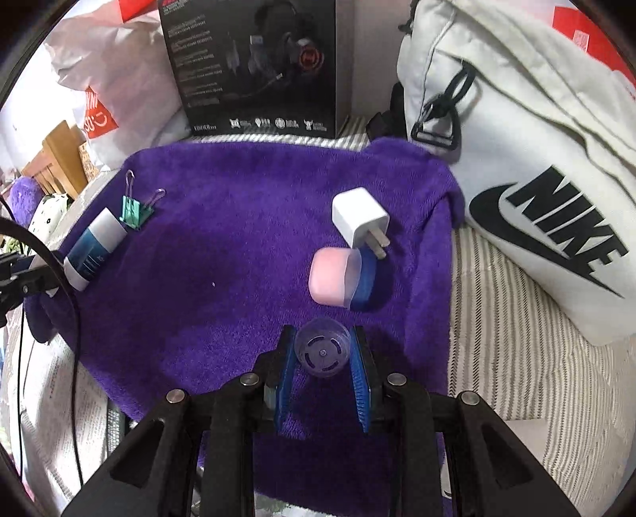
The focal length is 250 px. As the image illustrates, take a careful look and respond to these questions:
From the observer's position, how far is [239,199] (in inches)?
7.44

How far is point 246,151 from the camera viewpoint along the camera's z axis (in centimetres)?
18.5

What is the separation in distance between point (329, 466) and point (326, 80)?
29.8cm

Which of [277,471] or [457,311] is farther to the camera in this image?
[457,311]

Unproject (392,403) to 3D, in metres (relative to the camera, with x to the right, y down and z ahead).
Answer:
(0.023, 0.044, 0.071)

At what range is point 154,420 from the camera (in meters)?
0.052

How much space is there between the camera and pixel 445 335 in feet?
0.316

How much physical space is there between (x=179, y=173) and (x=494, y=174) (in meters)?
0.274

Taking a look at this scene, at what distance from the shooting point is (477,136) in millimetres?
112

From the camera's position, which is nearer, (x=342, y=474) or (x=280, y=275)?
(x=342, y=474)

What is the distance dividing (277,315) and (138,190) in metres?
0.224

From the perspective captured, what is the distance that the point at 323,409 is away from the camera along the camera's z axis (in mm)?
109

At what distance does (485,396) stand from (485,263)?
0.324 ft

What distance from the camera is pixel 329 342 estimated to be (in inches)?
4.59

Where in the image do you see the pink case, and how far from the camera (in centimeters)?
(332, 276), 12.9 centimeters

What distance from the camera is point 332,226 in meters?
0.170

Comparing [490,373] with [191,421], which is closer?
[191,421]

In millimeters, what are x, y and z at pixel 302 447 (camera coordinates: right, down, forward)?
(-10, 87, 98)

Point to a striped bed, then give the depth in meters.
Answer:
[516,358], 0.118 meters
